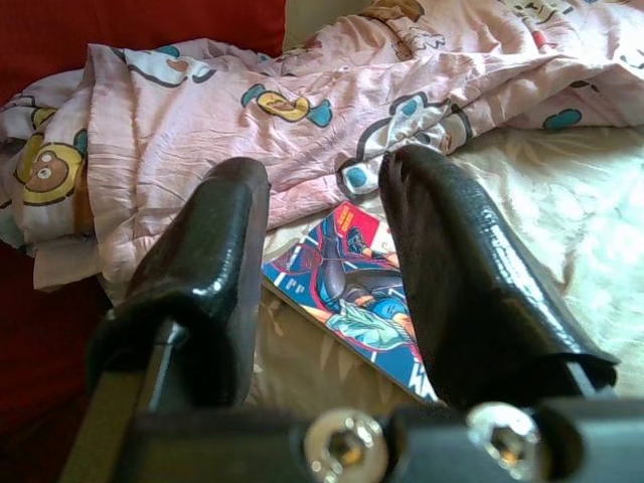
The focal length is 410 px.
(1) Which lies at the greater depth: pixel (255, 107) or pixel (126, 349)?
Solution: pixel (255, 107)
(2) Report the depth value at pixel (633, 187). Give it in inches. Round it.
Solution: 20 inches
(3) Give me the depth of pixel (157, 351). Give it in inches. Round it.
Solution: 3 inches
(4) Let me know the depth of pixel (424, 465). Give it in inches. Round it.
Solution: 2 inches
